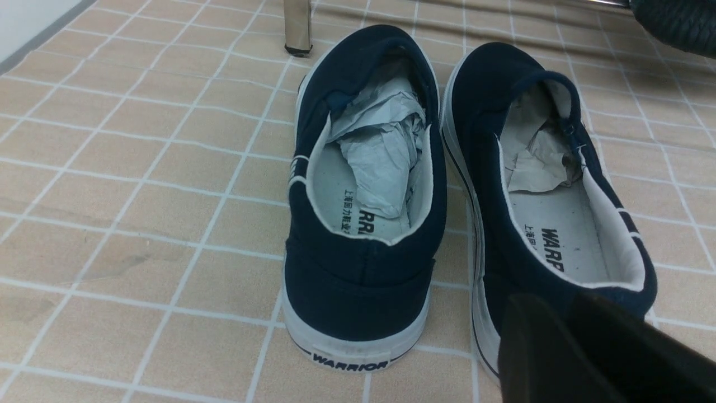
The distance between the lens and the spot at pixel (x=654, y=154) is 0.382 metres.
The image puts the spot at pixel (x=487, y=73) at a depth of 0.315 metres.
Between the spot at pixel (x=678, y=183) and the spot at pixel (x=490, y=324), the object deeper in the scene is the spot at pixel (x=678, y=183).
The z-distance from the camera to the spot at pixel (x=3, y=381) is 0.218 metres.
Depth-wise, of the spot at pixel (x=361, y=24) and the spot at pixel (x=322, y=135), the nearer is the spot at pixel (x=322, y=135).
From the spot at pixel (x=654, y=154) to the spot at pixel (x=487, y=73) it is 0.163 metres.
